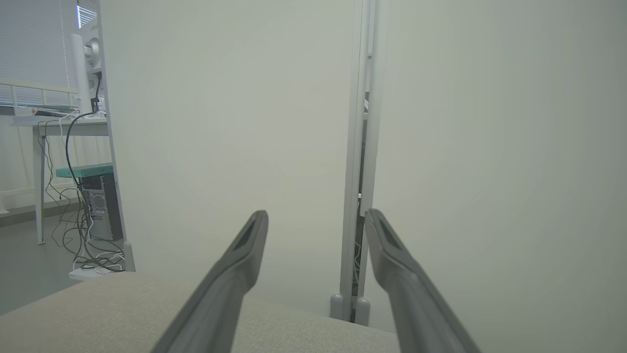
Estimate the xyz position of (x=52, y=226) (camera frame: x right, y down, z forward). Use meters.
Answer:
(-1.619, 0.322, 1.420)

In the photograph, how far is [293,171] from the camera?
2.234 ft

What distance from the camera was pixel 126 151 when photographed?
0.873 m

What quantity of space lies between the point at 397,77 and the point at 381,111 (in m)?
0.083

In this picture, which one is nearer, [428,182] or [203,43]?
[428,182]

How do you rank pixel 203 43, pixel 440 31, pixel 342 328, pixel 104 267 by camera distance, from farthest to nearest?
pixel 104 267
pixel 203 43
pixel 440 31
pixel 342 328

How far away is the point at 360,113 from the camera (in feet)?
1.976

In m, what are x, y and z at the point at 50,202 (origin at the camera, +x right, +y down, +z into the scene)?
(-1.689, 0.178, 1.475)

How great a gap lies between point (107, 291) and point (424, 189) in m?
0.721

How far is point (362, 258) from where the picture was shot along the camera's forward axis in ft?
2.112

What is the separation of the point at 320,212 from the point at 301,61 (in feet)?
1.331

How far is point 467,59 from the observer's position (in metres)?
0.500

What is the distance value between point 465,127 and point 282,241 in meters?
0.560

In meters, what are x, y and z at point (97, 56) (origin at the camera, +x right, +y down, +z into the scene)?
(-0.877, -0.483, 0.944)

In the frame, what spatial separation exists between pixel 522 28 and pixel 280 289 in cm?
88.1

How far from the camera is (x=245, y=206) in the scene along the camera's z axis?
75.1cm

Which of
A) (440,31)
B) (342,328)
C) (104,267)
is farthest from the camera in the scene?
(104,267)

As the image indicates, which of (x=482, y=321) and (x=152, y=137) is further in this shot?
(x=152, y=137)

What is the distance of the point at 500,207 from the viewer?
0.506 m

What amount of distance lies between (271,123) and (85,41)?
96.8cm

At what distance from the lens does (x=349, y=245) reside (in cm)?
65.3

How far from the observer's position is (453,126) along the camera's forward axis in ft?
1.724
